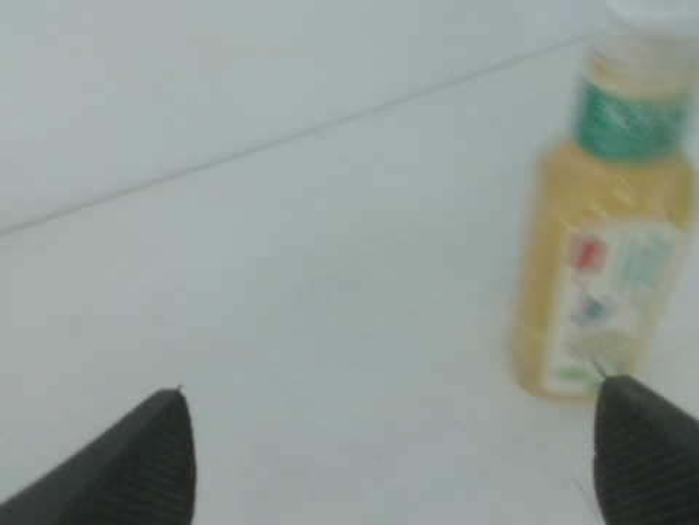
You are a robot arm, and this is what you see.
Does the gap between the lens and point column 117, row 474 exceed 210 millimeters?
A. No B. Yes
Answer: A
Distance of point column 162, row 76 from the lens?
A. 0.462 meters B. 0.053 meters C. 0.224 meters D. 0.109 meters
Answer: A
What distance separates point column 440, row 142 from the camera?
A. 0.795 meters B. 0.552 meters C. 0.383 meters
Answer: B
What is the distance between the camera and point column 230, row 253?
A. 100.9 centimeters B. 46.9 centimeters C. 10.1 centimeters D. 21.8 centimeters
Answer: B
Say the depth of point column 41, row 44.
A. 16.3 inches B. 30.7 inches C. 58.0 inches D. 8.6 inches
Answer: A
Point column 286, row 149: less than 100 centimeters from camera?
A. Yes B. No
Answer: A
